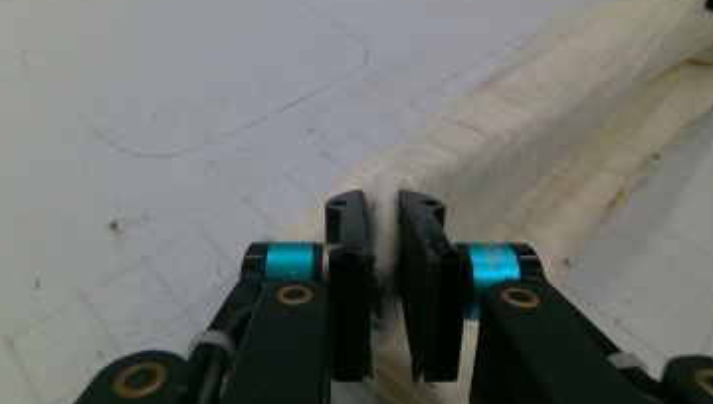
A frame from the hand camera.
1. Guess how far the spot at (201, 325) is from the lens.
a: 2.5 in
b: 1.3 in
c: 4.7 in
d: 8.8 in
c
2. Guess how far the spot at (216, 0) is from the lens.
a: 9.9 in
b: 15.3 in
a
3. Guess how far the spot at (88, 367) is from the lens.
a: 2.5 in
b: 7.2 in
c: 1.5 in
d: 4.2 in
d
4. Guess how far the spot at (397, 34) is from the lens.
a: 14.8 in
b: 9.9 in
b
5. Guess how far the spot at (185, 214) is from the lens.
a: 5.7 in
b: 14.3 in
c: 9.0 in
a
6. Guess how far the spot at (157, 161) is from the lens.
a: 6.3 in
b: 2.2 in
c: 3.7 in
a
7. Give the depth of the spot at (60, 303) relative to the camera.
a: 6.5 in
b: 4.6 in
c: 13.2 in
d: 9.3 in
b
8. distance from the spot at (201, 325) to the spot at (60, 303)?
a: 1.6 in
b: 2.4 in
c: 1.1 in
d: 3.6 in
a
